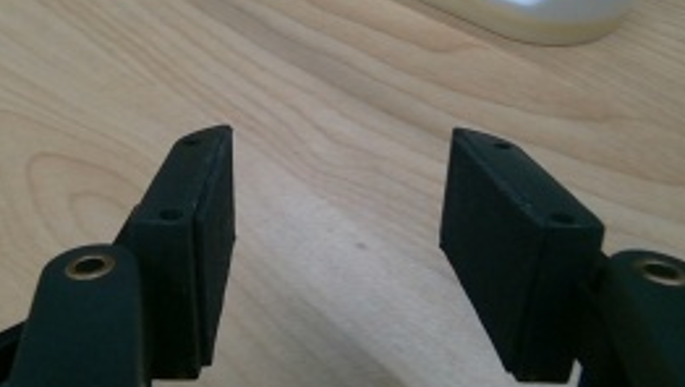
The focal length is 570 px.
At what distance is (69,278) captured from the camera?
0.213 ft

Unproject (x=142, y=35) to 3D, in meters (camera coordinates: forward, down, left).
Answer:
(0.196, -0.057, 0.072)

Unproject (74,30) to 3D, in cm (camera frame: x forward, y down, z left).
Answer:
(19.7, -6.0, 9.8)

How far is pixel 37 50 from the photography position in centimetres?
18.9

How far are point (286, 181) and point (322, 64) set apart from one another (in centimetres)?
5.0

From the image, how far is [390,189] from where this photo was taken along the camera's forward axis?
16.0 cm

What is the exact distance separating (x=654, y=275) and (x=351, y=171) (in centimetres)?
9.9

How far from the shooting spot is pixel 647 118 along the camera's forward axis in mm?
179

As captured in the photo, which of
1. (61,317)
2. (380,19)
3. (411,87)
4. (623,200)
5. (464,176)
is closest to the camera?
(61,317)

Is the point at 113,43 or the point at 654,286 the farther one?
the point at 113,43

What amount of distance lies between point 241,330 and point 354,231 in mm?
39

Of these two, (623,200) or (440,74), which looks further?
(440,74)

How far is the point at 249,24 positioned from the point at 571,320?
0.519ft

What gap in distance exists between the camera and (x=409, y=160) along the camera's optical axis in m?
0.166

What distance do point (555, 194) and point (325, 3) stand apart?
151 millimetres

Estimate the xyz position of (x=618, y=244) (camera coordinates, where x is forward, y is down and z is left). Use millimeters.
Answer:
(153, 13, -70)

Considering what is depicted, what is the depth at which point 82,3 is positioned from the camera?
0.206m

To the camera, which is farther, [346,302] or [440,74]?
[440,74]

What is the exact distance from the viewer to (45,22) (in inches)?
7.82

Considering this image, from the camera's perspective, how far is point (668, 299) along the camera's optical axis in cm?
6.7

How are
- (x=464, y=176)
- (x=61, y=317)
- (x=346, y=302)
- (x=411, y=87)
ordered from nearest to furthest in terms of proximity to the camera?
(x=61, y=317)
(x=464, y=176)
(x=346, y=302)
(x=411, y=87)

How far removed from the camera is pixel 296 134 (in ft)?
0.560
